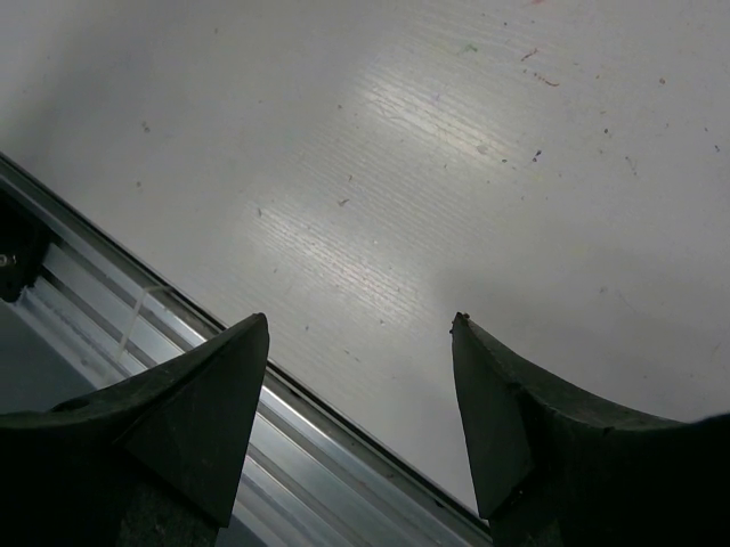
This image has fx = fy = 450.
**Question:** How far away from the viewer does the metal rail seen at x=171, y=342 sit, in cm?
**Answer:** 30.8

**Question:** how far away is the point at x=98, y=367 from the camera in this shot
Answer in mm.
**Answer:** 332

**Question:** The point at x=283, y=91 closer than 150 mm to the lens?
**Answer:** No.

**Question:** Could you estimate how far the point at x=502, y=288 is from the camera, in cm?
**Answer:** 23.5

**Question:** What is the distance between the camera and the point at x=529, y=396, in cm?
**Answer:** 8.2

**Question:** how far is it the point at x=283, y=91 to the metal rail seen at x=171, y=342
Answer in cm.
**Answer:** 18.3

